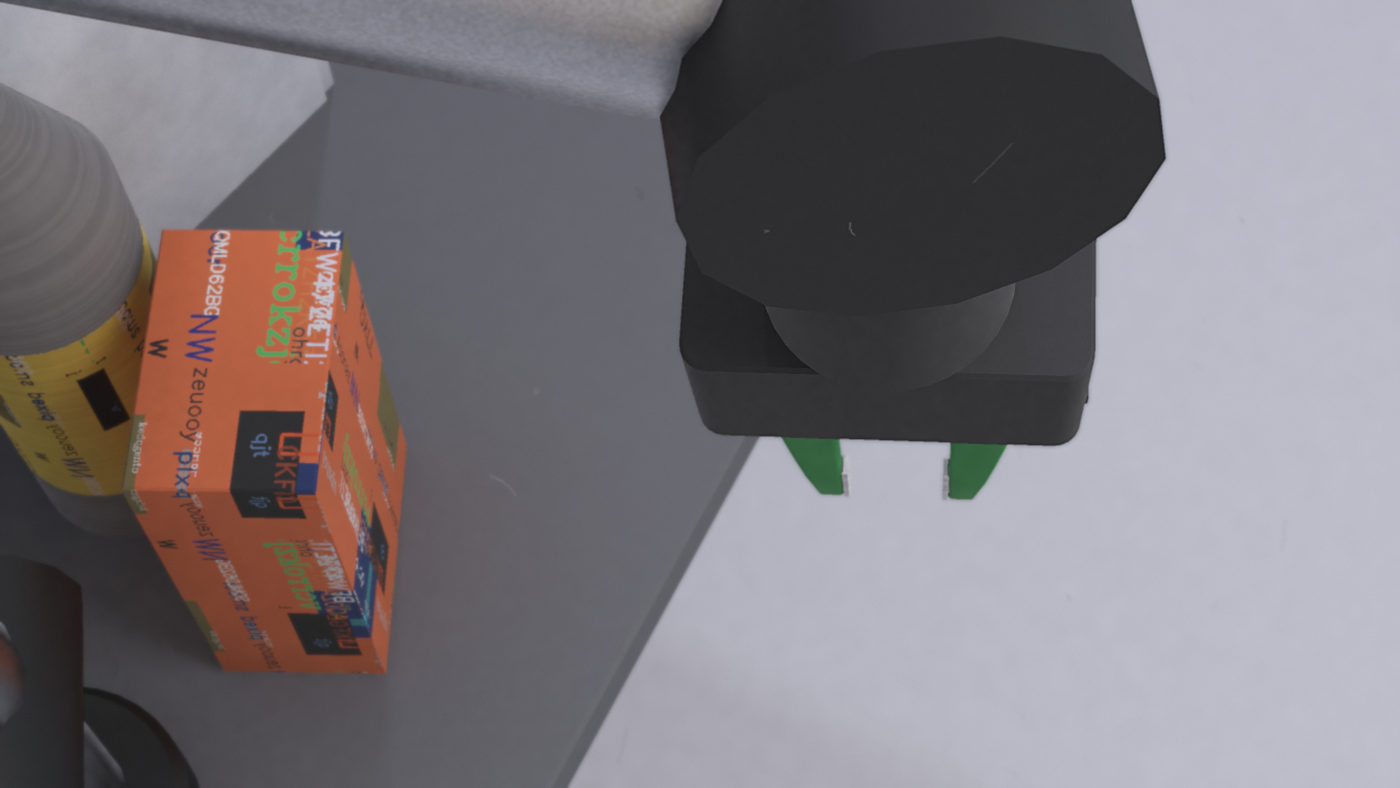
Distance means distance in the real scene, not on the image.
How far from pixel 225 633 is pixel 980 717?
82.8 centimetres

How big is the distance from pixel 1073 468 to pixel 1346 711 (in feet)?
0.843

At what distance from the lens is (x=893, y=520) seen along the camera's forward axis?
1.604m

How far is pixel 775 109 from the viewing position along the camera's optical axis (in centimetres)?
31.0

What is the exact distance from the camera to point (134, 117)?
854 mm

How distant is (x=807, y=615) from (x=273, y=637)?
80.0 cm

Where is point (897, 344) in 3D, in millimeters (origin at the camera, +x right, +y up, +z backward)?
(39, 10, -437)

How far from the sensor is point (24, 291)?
2.307 ft

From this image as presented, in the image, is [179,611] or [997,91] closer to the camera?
[997,91]

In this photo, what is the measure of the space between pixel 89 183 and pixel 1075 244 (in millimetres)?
439

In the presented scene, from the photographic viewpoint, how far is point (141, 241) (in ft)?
2.471

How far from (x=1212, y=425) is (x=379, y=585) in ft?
3.141

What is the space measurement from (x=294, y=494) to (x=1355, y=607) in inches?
41.84

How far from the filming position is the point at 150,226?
90.6 centimetres

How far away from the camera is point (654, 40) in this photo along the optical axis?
324 millimetres

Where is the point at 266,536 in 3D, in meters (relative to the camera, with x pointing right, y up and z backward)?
(-0.143, -0.047, -0.727)

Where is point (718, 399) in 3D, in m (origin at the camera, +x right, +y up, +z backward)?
(0.004, -0.001, -0.492)

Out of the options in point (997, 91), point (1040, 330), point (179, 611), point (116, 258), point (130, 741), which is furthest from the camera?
point (179, 611)

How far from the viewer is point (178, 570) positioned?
0.754 m

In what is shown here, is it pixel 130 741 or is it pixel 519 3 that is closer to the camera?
pixel 519 3

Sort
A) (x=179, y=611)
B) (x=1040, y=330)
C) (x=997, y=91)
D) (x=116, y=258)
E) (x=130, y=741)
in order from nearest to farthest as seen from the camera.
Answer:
1. (x=997, y=91)
2. (x=1040, y=330)
3. (x=116, y=258)
4. (x=130, y=741)
5. (x=179, y=611)

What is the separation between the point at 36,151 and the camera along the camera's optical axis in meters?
0.687
